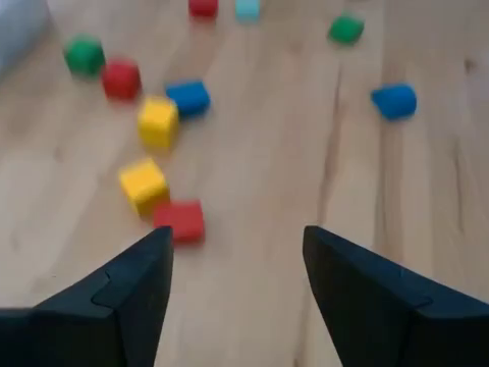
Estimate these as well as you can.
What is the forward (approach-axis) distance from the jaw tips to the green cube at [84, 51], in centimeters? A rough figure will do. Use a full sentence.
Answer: In the pointing direction, the distance still to close between the jaws and the green cube at [84, 51] is 27 centimeters.
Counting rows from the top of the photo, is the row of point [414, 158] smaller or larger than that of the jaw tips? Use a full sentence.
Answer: The row number is smaller for point [414, 158].
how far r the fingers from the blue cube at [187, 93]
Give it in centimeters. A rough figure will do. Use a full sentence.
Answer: From the end effector fingertips to the blue cube at [187, 93] it is 24 centimeters.
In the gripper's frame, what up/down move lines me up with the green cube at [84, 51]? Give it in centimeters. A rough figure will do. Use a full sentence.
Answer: The up/down move of the end effector in its own frame that lines it up with the green cube at [84, 51] is 7 centimeters up.
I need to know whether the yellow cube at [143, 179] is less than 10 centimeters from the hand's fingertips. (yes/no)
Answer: no
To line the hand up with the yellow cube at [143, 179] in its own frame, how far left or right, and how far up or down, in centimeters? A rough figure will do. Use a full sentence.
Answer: To center the yellow cube at [143, 179] on the tool axis, the gripper moves 6 centimeters left and 3 centimeters down.
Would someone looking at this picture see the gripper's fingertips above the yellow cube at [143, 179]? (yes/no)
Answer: No.
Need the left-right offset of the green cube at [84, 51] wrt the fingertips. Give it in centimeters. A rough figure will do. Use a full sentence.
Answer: Seen from the wrist camera, the green cube at [84, 51] is offset from the fingertips by 14 centimeters left.
